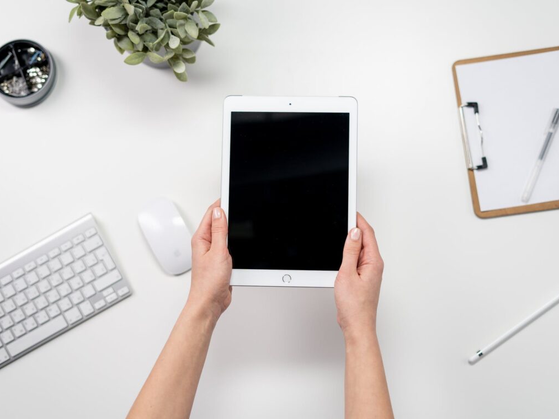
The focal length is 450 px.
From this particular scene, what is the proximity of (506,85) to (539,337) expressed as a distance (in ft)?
1.37

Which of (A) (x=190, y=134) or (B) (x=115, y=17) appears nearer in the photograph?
(B) (x=115, y=17)

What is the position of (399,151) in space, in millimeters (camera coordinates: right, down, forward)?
(202, -97, 749)

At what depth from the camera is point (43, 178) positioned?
2.45 ft

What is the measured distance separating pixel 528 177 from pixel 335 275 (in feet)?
1.21

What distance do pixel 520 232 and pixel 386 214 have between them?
0.73ft

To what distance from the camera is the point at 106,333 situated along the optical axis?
0.72m

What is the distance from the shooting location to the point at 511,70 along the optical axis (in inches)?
29.8

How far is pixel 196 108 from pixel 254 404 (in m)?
0.49

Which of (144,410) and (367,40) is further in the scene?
(367,40)

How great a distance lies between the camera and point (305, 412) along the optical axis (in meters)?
0.69

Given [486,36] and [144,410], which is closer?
[144,410]

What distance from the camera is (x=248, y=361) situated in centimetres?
71

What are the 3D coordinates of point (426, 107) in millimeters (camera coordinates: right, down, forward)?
(249, -173, 757)

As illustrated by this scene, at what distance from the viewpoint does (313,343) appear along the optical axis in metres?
0.71

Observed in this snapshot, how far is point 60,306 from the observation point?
0.71 m

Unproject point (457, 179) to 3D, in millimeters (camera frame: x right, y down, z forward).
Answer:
(298, -50, 744)

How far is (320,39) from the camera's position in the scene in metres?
0.77

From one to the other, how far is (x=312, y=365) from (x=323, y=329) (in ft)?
0.19

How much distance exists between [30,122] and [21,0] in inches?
8.4

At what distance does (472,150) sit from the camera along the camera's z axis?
0.74 meters
